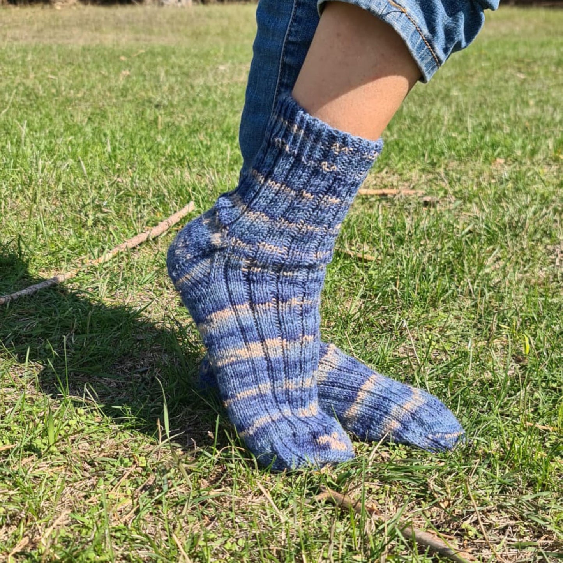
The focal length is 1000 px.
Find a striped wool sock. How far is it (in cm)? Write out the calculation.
Position in the image: (274, 285)
Edges: (260, 462), (289, 96)
Apparent size = √((289 − 260)² + (462 − 96)²) = 367 px
Actual size ≈ 26.4 cm
Depth = focal length × actual size ÷ apparent size = 1000 × 26.4 ÷ 367 = 71.9 cm
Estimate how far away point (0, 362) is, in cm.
80.5
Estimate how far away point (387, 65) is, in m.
0.65
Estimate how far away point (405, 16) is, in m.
0.63
